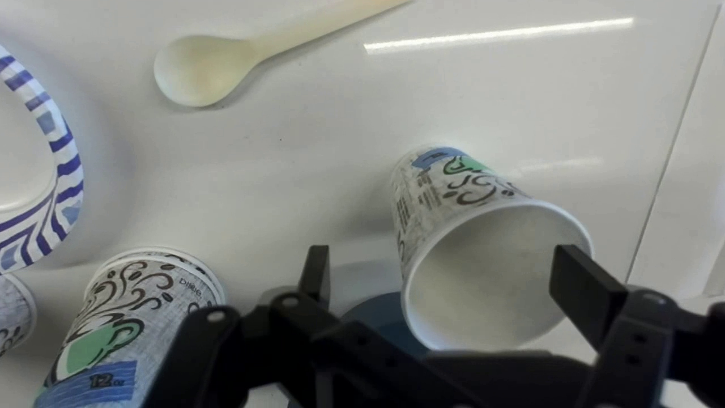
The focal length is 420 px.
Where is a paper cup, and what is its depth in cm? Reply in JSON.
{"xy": [479, 233], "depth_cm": 23.5}
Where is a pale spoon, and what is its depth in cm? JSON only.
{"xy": [205, 63], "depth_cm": 22.9}
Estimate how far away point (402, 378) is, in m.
0.08
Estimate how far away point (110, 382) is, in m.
0.20
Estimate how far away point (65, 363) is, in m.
0.21
